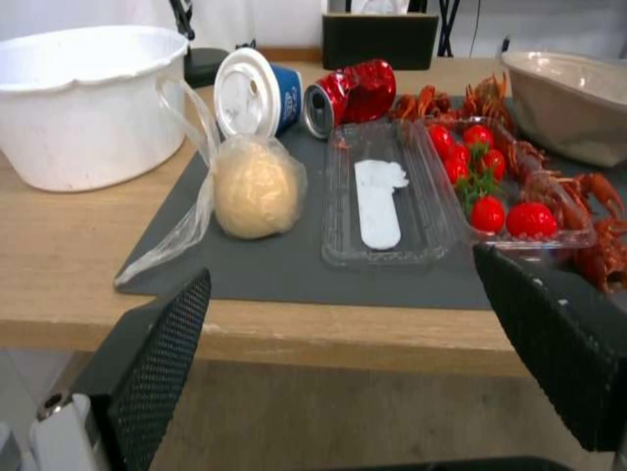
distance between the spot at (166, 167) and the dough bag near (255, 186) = 17 centimetres
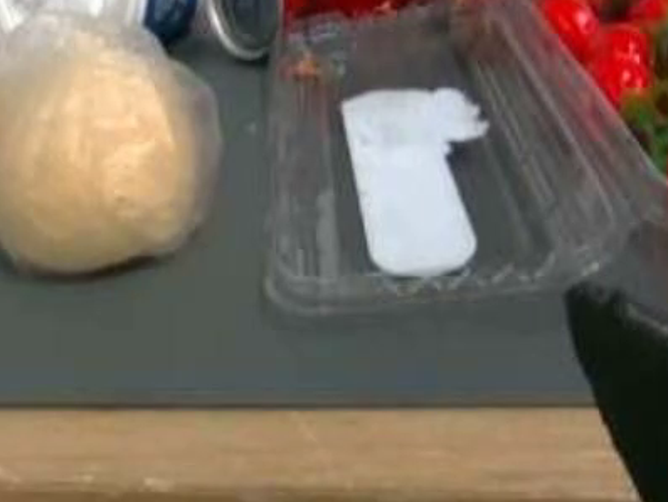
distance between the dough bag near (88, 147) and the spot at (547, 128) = 17 centimetres
